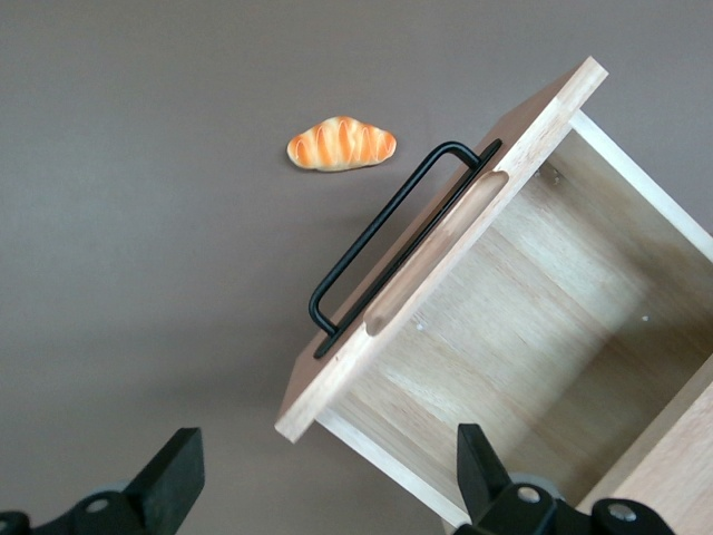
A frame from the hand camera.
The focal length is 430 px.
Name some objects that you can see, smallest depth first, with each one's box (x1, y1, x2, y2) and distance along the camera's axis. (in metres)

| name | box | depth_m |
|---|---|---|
| wooden drawer | [276, 58, 713, 534] | 0.386 |
| toy croissant | [287, 116, 397, 172] | 0.518 |

